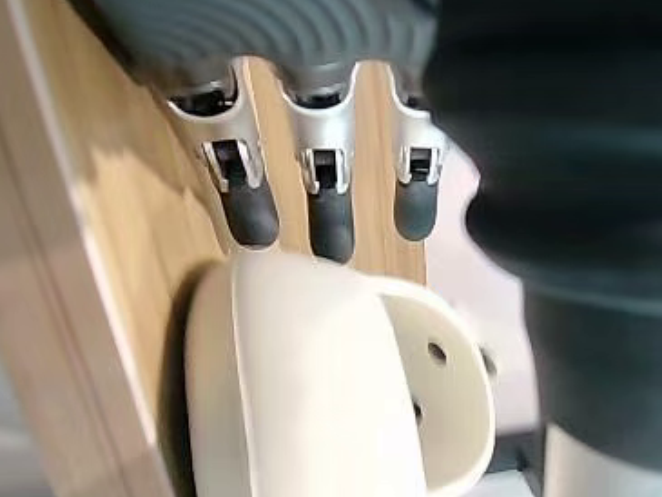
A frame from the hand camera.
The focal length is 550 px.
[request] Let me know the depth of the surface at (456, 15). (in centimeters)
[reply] Around 6.7 centimeters.
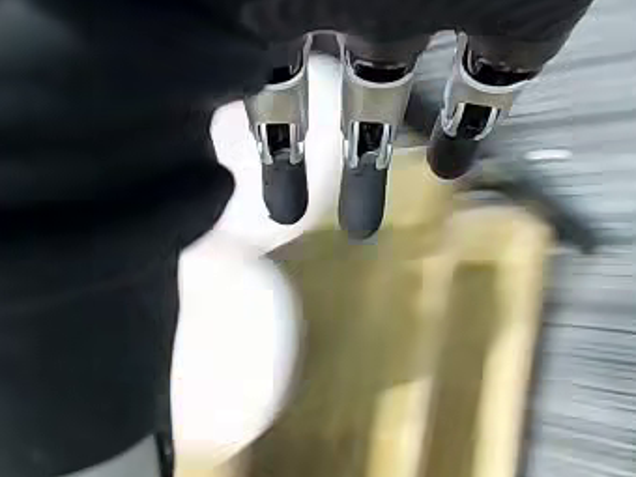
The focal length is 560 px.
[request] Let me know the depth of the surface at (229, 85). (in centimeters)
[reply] Around 5.8 centimeters.
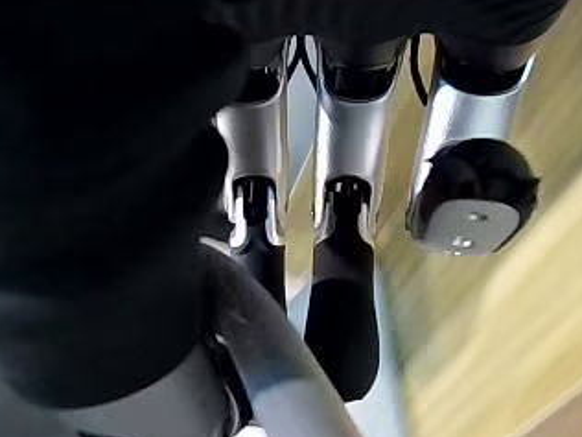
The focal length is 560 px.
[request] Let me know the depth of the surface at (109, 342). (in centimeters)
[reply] Around 6.3 centimeters.
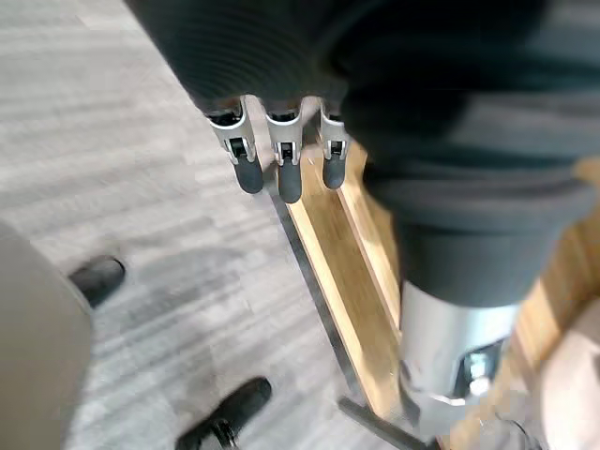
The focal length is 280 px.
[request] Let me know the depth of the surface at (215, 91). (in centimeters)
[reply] Around 9.1 centimeters.
